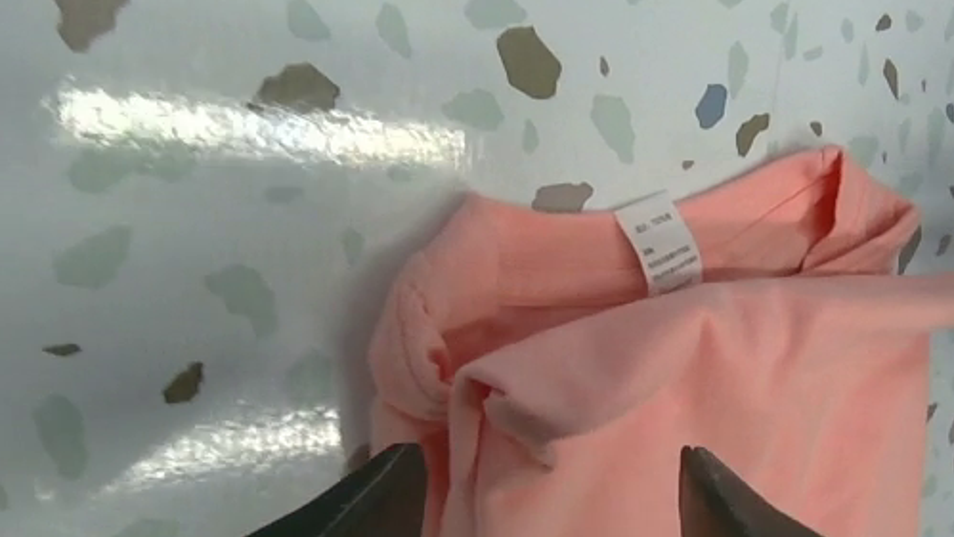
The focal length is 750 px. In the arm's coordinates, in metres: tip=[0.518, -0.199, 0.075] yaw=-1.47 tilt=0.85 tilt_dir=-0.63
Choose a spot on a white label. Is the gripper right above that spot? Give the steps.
White label: pixel (650, 222)
Spot straight below the gripper: (507, 434)
Error right in the picture ≈ 0.078 m
Error up in the picture ≈ 0.037 m
Picture right, in the arm's axes = (cos(yaw), sin(yaw)) = (cos(-1.47), sin(-1.47)) = (0.101, -0.995)
Picture up, in the arm's axes = (-sin(yaw), cos(yaw)) = (0.995, 0.101)
Move = error right × picture right + error up × picture up = 0.078 × (0.101, -0.995) + 0.037 × (0.995, 0.101) = (0.045, -0.074) m
Target = tip + move = (0.518, -0.199) + (0.045, -0.074) = (0.563, -0.273) m
Distance to move = √(0.045² + (-0.074)²) = 0.087 m
Lined up (within 0.02 m)? 0.087 ≥ 0.02, so no
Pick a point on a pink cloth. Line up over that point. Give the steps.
Pink cloth: pixel (553, 390)
Spot straight below the gripper: (507, 434)
Error right in the picture ≈ 0.013 m
Error up in the picture ≈ 0.008 m
Picture right, in the arm's axes = (cos(yaw), sin(yaw)) = (cos(-1.47), sin(-1.47)) = (0.101, -0.995)
Picture up, in the arm's axes = (-sin(yaw), cos(yaw)) = (0.995, 0.101)
Move = error right × picture right + error up × picture up = 0.013 × (0.101, -0.995) + 0.008 × (0.995, 0.101) = (0.009, -0.012) m
Target = tip + move = (0.518, -0.199) + (0.009, -0.012) = (0.527, -0.211) m
Distance to move = √(0.009² + (-0.012)²) = 0.015 m
Lined up before moving (within 0.02 m)? 0.015 < 0.02, so yes
